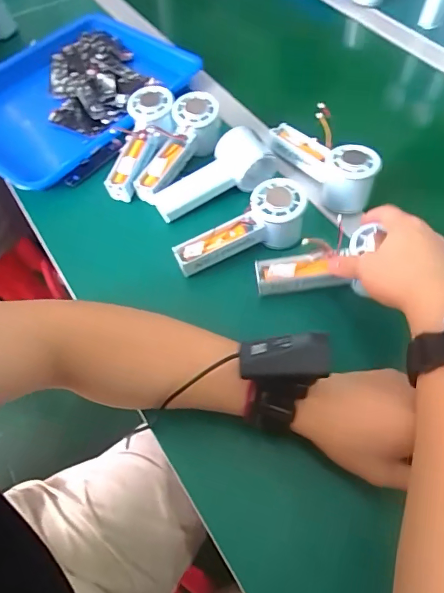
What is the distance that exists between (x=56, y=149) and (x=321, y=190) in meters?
0.36

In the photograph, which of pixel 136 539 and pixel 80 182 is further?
pixel 80 182

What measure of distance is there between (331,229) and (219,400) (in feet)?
0.85

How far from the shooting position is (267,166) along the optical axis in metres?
0.50

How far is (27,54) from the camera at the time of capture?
0.67 meters

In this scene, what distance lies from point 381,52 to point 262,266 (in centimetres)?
59.7

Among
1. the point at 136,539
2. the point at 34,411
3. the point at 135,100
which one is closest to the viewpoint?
the point at 136,539

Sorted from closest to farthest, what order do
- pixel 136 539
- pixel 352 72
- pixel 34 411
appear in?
pixel 136 539 → pixel 352 72 → pixel 34 411

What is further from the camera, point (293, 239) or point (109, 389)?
point (293, 239)

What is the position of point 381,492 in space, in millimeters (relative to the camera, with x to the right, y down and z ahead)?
(127, 157, 337)

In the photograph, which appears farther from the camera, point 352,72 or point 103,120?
point 352,72

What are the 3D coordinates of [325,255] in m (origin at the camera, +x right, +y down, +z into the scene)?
(0.104, -0.041, 0.423)

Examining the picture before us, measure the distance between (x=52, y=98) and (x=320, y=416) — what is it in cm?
59.2

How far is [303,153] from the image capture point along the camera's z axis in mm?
521

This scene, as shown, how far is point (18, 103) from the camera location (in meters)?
0.62

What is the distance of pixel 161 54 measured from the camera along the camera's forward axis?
66.2 cm

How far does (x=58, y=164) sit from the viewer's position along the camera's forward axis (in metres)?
0.56

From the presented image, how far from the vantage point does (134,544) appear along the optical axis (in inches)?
18.53

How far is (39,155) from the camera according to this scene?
0.56 metres

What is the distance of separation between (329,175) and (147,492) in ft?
1.41

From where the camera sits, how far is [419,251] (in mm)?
331

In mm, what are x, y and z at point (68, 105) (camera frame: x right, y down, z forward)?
(-220, -273, 603)

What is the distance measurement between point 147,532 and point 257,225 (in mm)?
366
